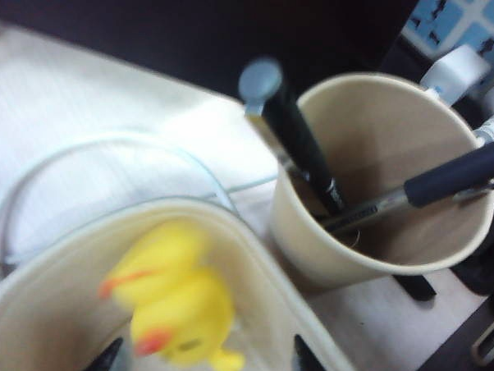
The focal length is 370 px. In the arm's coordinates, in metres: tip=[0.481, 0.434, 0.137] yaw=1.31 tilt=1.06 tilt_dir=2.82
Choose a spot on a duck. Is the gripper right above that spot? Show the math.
Duck: pixel (174, 300)
Where the gripper would land: (207, 363)
Error right in the picture ≈ -0.015 m
Error up in the picture ≈ 0.023 m
Picture right, in the arm's axes = (cos(yaw), sin(yaw)) = (cos(1.31), sin(1.31)) = (0.258, 0.966)
Picture up, in the arm's axes = (-sin(yaw), cos(yaw)) = (-0.966, 0.258)
Move = error right × picture right + error up × picture up = -0.015 × (0.258, 0.966) + 0.023 × (-0.966, 0.258) = (-0.026, -0.009) m
Goal = tip + move = (0.481, 0.434) + (-0.026, -0.009) = (0.455, 0.425) m
Length of the move = √((-0.026)² + (-0.009)²) = 0.028 m
Lined up (within 0.02 m)? 0.028 ≥ 0.02, so no
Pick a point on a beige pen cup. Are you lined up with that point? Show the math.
Beige pen cup: pixel (375, 176)
Where the gripper would land: (207, 363)
Error right in the picture ≈ 0.067 m
Error up in the picture ≈ 0.076 m
Picture right, in the arm's axes = (cos(yaw), sin(yaw)) = (cos(1.31), sin(1.31)) = (0.258, 0.966)
Picture up, in the arm's axes = (-sin(yaw), cos(yaw)) = (-0.966, 0.258)
Move = error right × picture right + error up × picture up = 0.067 × (0.258, 0.966) + 0.076 × (-0.966, 0.258) = (-0.056, 0.084) m
Goal = tip + move = (0.481, 0.434) + (-0.056, 0.084) = (0.425, 0.518) m
Length of the move = √((-0.056)² + 0.084²) = 0.101 m
Lined up (within 0.02 m)? 0.101 ≥ 0.02, so no
